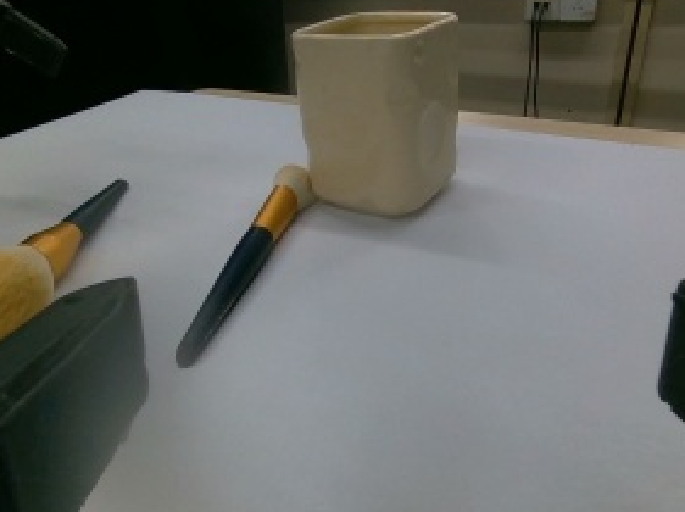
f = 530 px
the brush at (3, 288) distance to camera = 24.5 centimeters
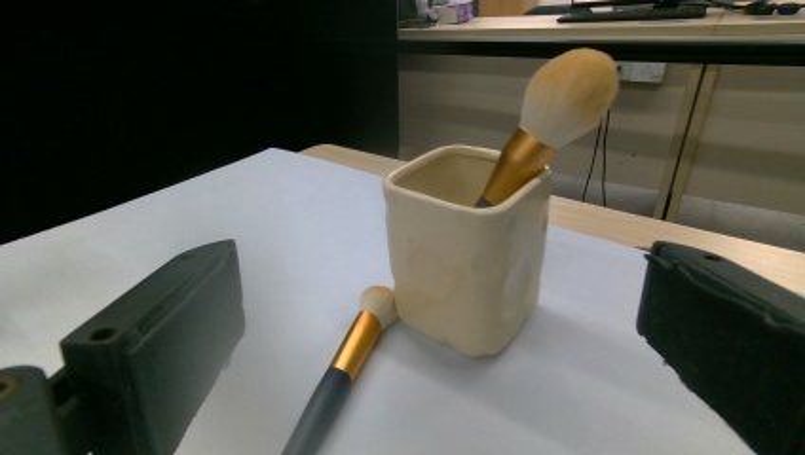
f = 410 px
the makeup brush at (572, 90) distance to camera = 20.4 centimeters
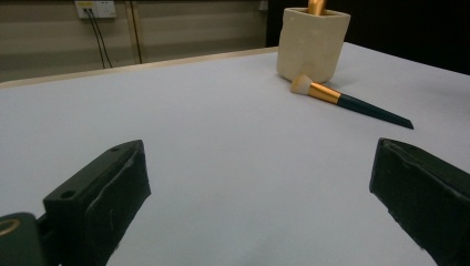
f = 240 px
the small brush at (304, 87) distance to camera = 36.6 centimeters
